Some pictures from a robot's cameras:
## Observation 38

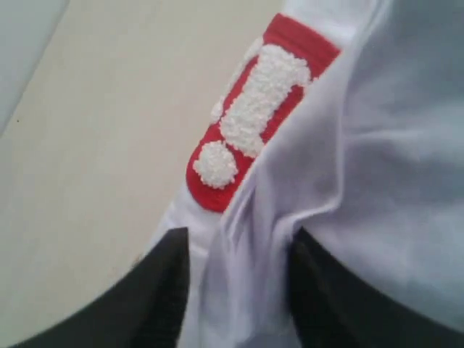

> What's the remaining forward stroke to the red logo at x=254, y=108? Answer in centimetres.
5
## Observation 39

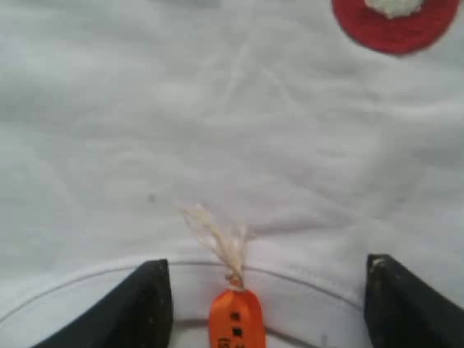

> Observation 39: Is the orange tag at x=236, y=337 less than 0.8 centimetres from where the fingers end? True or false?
False.
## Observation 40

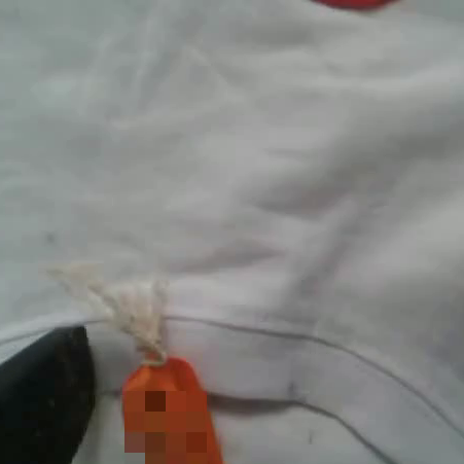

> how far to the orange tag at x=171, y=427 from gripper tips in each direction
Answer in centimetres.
3 to the left, 1 down, 1 back
